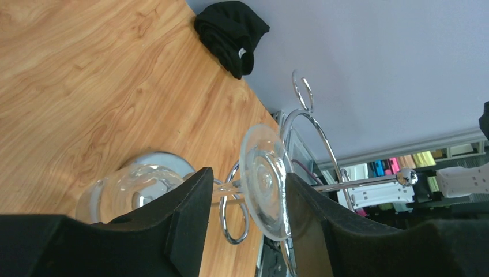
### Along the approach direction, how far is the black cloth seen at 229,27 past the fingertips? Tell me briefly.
42.8 centimetres or so.

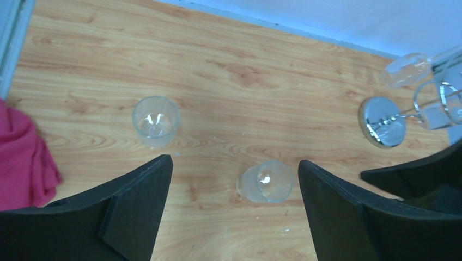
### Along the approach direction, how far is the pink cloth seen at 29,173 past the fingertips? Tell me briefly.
8.9 centimetres or so.

